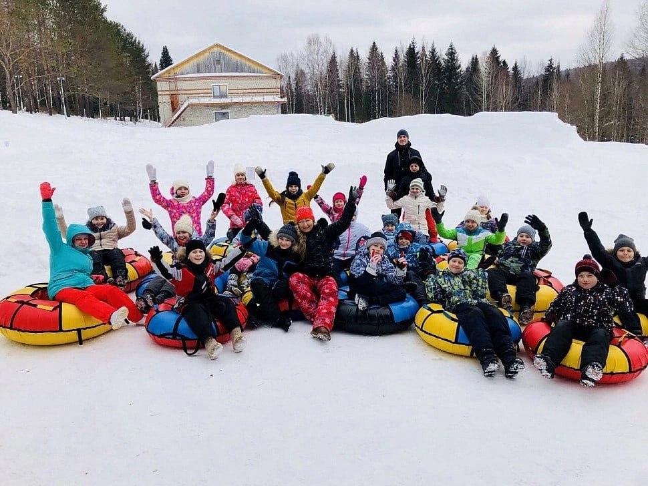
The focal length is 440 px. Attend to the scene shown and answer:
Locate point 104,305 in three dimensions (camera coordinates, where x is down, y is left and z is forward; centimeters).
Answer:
(61, 216, 435)

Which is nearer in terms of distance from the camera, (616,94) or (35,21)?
(35,21)

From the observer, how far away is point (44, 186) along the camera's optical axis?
416 cm

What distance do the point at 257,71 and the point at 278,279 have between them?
89.0ft

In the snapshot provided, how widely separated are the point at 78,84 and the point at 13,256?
29.2 meters

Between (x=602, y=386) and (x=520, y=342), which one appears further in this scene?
(x=520, y=342)

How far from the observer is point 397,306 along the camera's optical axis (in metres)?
4.71

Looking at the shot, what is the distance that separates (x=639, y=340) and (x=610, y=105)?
3368 cm

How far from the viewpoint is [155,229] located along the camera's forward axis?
5172 mm

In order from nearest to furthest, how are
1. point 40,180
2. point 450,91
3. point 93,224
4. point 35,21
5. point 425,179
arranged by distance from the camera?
point 93,224
point 425,179
point 40,180
point 35,21
point 450,91

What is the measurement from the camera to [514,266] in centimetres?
539

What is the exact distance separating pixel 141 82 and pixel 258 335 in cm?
4488

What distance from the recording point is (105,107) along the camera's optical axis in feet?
140

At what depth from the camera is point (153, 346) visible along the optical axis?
14.2 feet

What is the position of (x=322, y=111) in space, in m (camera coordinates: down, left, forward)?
(-10.97, 0.14, 36.97)

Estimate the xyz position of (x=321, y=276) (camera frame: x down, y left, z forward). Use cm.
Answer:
(37, 3, 490)

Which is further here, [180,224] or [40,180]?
[40,180]

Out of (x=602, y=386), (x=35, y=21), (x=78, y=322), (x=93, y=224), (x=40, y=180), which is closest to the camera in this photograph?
(x=602, y=386)

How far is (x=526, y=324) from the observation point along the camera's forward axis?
4.88 metres

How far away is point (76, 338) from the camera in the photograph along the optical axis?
4.34 metres

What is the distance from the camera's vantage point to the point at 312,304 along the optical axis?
15.8 ft

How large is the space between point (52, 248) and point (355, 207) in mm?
3200

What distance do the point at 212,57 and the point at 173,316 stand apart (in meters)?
28.1
